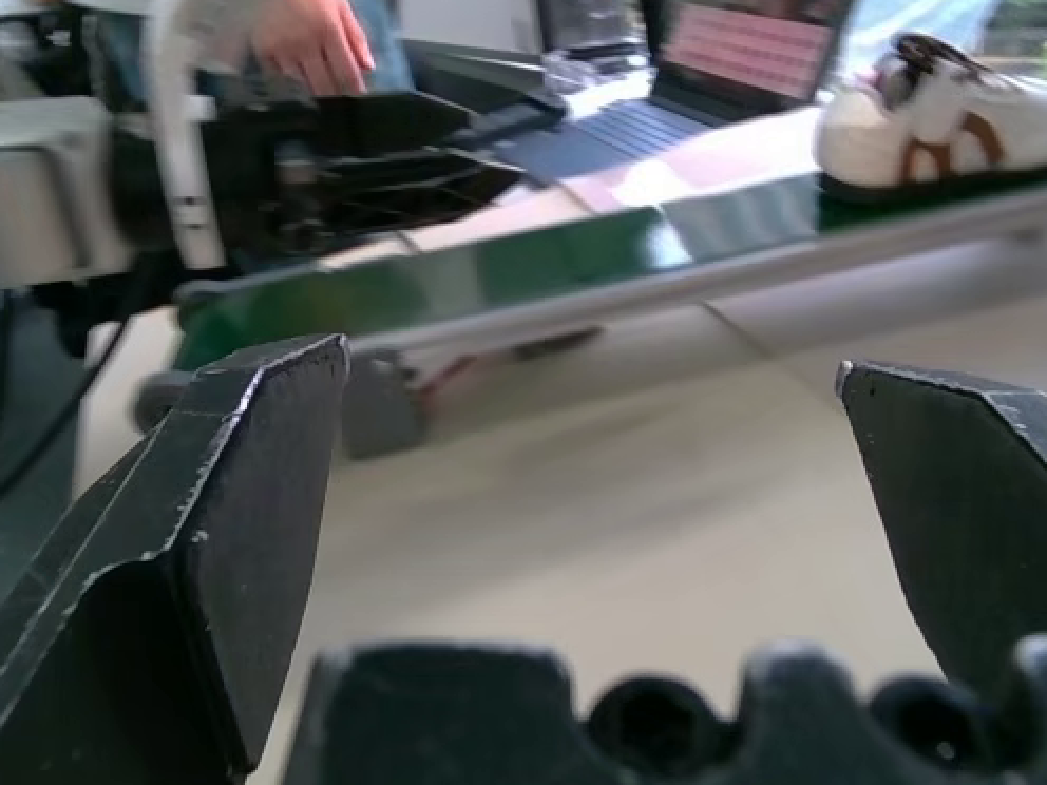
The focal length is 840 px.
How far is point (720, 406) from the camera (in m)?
0.427
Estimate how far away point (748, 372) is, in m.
0.449
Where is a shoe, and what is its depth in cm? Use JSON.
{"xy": [936, 125], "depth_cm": 43.0}
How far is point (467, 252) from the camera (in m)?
0.465
